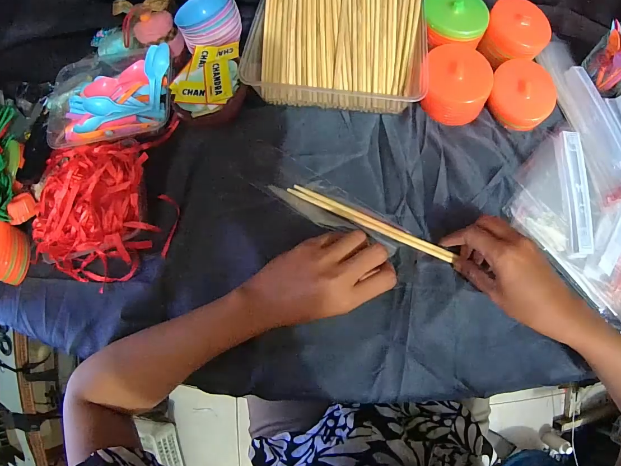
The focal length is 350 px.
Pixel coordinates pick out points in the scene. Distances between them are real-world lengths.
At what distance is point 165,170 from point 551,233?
17.71 inches

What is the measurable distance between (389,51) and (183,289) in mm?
342

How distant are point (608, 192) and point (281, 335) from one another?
1.376 feet

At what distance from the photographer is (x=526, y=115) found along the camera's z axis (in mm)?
325

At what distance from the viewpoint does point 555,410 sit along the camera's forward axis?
0.874 metres

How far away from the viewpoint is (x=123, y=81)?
35.8 centimetres

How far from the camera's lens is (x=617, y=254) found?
0.928ft

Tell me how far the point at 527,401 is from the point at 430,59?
112.0cm

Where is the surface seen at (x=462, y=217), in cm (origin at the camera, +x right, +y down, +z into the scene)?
(15.9, -1.5, 34.0)

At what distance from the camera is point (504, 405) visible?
0.902 meters

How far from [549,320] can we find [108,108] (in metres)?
0.510

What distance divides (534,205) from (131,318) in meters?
0.463

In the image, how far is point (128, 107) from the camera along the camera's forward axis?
1.196 feet

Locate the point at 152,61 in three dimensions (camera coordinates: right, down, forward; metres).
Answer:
(-0.203, -0.201, 0.355)

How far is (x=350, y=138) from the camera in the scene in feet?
1.206

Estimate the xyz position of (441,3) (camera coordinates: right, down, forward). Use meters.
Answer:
(0.138, -0.258, 0.305)

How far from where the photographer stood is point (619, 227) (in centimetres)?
28.5

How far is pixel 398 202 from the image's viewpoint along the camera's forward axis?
1.141 feet
